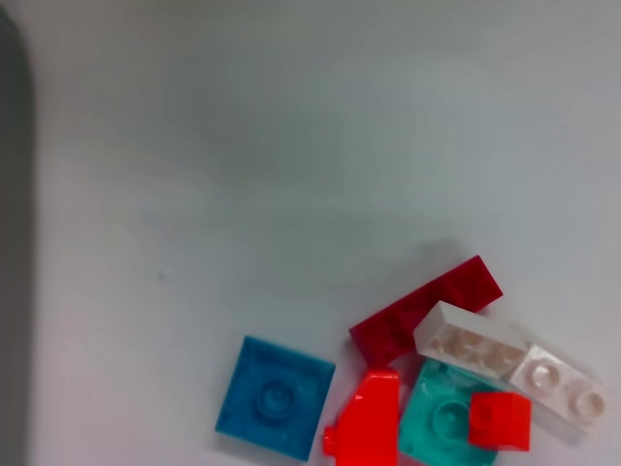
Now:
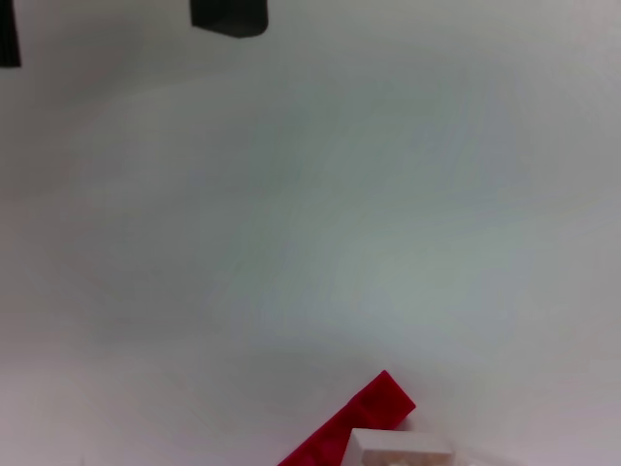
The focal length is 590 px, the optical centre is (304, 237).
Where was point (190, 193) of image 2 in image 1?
[308, 28]
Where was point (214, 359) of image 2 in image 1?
[304, 208]
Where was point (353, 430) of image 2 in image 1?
[439, 302]
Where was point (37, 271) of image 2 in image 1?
[134, 77]
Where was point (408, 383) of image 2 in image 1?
[497, 273]
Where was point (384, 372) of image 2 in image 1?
[477, 257]
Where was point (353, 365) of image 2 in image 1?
[445, 243]
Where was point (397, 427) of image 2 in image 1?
[480, 311]
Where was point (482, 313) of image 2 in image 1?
[591, 219]
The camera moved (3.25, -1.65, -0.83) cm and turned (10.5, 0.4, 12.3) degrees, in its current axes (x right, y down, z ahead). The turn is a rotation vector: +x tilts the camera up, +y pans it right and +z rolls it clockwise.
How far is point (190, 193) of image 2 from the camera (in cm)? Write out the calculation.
Match in image 1: (308, 28)
Lens distortion: small
With the camera's turn undone = (308, 28) rotated by (-10.5, -0.4, -12.3) degrees = (272, 147)
Disparity in x = 272 - 190 = 82 px
Pixels from centre = 272 - 304 = -32 px
Depth = (focal length * move right - pixels from centre * move ahead) / disparity = (590 * 3.25 - (-32) * (-0.83)) / 82 = (1917.5 - 26.56) / 82 = 1890.94 / 82 = 23.1 cm
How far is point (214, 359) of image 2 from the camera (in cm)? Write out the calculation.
Match in image 1: (304, 208)
Lens distortion: small
With the camera's turn undone = (304, 208) rotated by (-10.5, -0.4, -12.3) degrees = (305, 317)
Disparity in x = 305 - 214 = 91 px
Pixels from centre = 305 - 304 = 1 px
Depth = (focal length * move right - pixels from centre * move ahead) / disparity = (590 * 3.25 - 1 * (-0.83)) / 91 = (1917.5 - (-0.83)) / 91 = 1918.33 / 91 = 21.1 cm
